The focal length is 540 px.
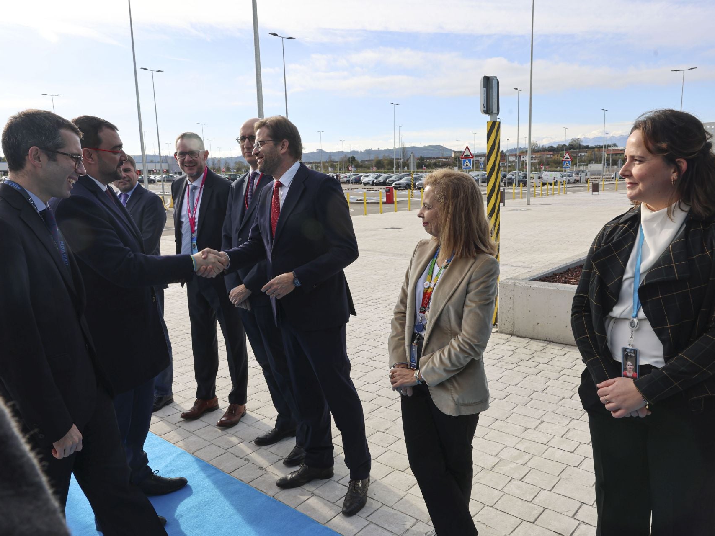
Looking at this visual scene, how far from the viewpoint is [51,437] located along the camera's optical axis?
83.6 inches

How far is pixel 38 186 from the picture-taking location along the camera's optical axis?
2.34m

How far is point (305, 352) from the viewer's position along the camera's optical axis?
11.0ft

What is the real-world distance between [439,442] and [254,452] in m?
1.88

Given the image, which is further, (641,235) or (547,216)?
(547,216)

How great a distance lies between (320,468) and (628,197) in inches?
98.8

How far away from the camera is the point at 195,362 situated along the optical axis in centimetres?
466

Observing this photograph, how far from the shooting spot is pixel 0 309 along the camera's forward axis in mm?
2044

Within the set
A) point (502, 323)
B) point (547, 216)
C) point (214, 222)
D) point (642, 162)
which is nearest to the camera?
point (642, 162)

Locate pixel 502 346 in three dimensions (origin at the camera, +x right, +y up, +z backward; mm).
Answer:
(1654, -893, -6069)

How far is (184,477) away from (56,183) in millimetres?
2259

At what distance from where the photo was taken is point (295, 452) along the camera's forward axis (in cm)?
378

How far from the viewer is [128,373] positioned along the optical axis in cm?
301

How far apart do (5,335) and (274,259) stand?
1614 mm

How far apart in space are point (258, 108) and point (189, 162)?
1021 cm

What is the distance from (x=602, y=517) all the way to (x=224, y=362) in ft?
14.6

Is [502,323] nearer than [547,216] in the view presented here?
Yes

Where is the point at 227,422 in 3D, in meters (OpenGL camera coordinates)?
(-1.06, -1.27, -4.40)

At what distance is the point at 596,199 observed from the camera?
32.6 metres

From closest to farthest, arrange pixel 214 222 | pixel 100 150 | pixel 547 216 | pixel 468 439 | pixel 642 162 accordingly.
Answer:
pixel 642 162 < pixel 468 439 < pixel 100 150 < pixel 214 222 < pixel 547 216

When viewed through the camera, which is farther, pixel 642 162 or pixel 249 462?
pixel 249 462

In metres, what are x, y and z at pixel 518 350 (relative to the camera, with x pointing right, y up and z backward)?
(1.79, -0.91, -5.92)

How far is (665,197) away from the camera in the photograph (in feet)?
6.95
